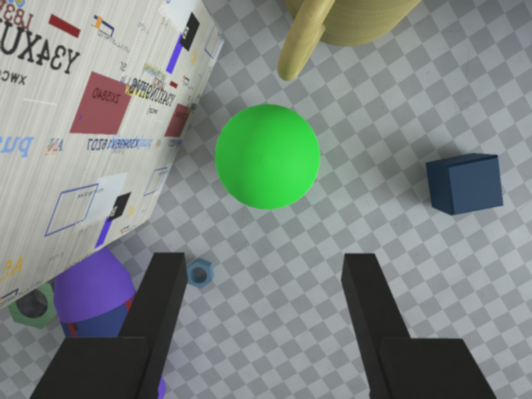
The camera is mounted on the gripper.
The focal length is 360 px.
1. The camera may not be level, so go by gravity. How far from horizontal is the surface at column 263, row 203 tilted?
approx. 55 degrees
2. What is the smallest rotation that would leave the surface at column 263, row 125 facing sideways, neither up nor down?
approx. 54 degrees
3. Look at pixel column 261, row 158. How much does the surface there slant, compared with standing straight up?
approx. 83 degrees
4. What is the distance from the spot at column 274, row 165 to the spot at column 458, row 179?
approx. 10.3 centimeters
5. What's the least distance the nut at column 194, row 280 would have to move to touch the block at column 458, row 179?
approx. 14.4 centimeters
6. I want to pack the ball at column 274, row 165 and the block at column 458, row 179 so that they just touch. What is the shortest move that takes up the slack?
approx. 6.8 centimeters
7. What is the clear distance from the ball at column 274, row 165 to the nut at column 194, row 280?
approx. 5.4 centimeters
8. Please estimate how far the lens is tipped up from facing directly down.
approx. 10 degrees
